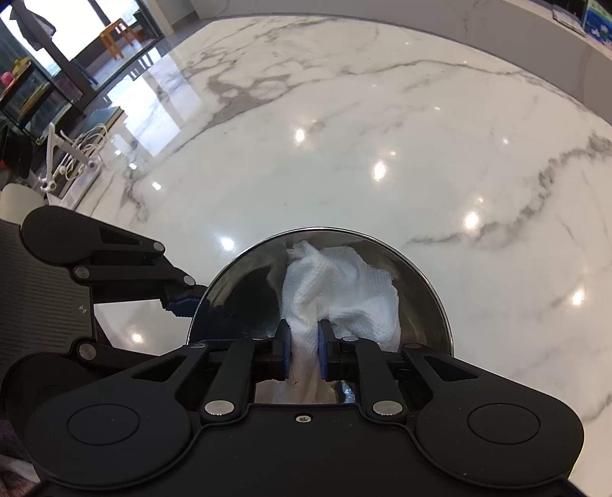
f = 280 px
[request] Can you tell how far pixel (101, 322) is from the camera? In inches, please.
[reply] I'd say 9.7 in.
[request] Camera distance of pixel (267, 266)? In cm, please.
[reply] Maybe 15.2 cm.
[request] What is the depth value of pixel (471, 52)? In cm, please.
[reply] Pixel (471, 52) sits about 27.8 cm away.
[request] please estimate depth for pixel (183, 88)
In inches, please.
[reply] Roughly 15.0 in.
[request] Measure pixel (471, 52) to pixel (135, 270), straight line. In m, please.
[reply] Best guess: 0.467 m.
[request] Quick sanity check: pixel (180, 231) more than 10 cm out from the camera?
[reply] yes
